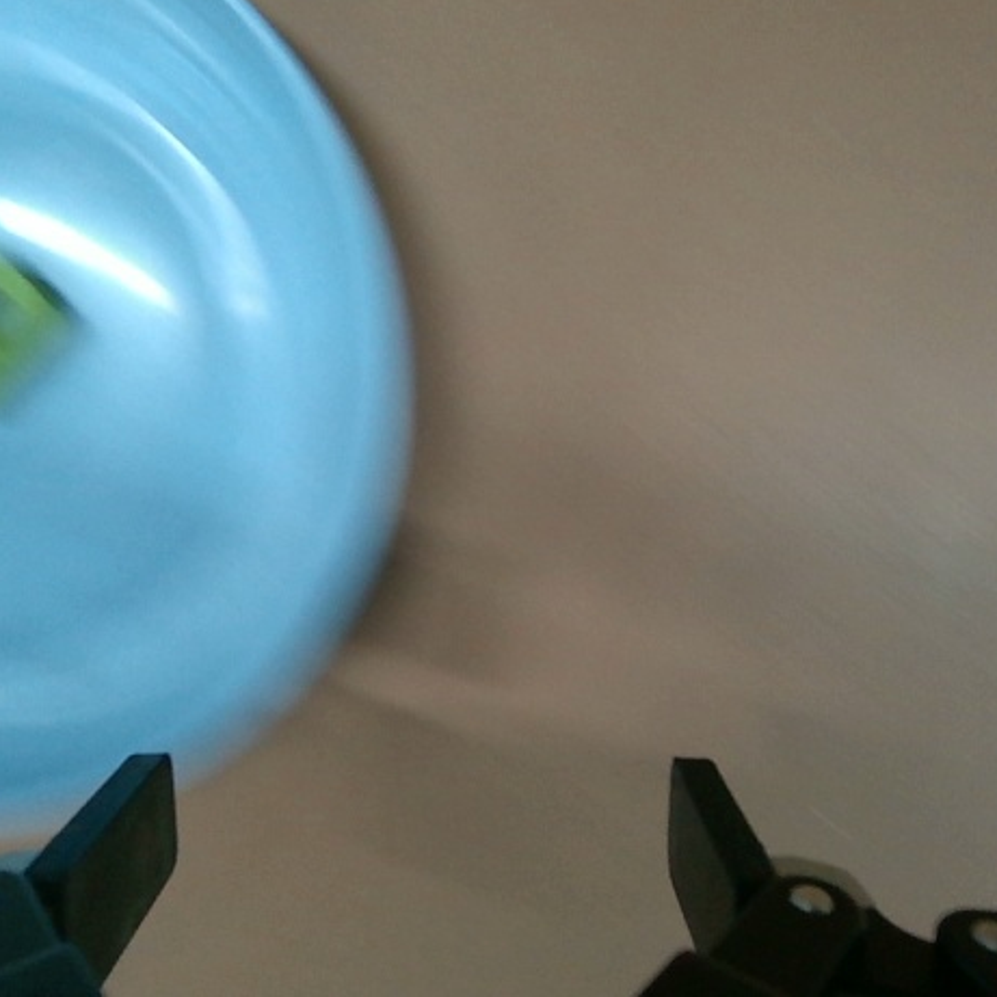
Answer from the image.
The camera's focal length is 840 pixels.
Prompt: For alignment with the blue plate at (x=81, y=569), would you move the gripper left or right? Answer in a sentence.
Response: To grasp the blue plate at (x=81, y=569), the jaws have to slide left.

Prompt: Looking through the wrist camera, do I go up or down to face the blue plate at (x=81, y=569) head-on? Answer in a sentence.
Response: To aim directly at the blue plate at (x=81, y=569), the end effector must shift, in its own camera frame, up.

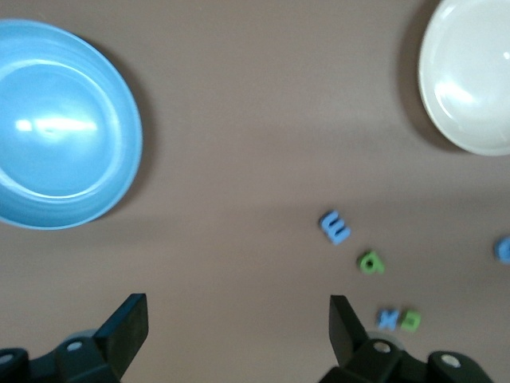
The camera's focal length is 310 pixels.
Prompt: For alignment with the blue plate at (x=72, y=127), would you move the gripper left or right? Answer in a sentence.
Response: To grasp the blue plate at (x=72, y=127), the jaws have to slide left.

Prompt: Looking through the wrist camera, do I go up or down to face the blue plate at (x=72, y=127) head-on? Answer in a sentence.
Response: To aim directly at the blue plate at (x=72, y=127), the end effector must shift, in its own camera frame, up.

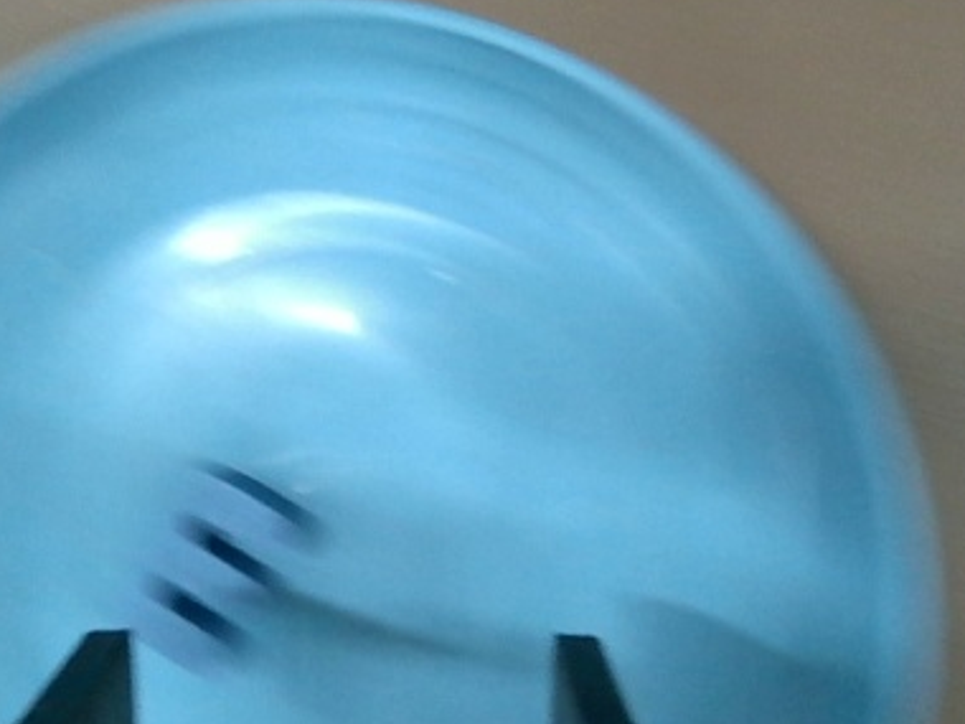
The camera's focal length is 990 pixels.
Prompt: Looking through the wrist camera, do I go up or down to face the blue plate at (x=369, y=252) head-on? Answer in a sentence.
Response: To aim directly at the blue plate at (x=369, y=252), the end effector must shift, in its own camera frame, up.

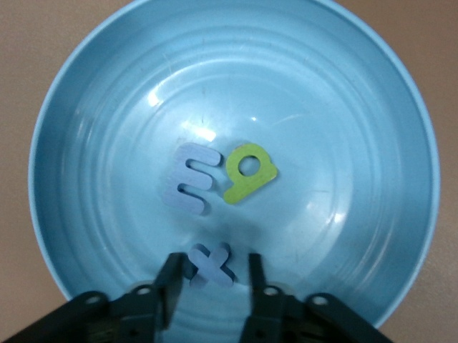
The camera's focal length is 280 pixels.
Prompt: Looking through the wrist camera, do I go up or down to face the blue plate at (x=293, y=78) head-on? Answer in a sentence.
Response: To aim directly at the blue plate at (x=293, y=78), the end effector must shift, in its own camera frame, up.

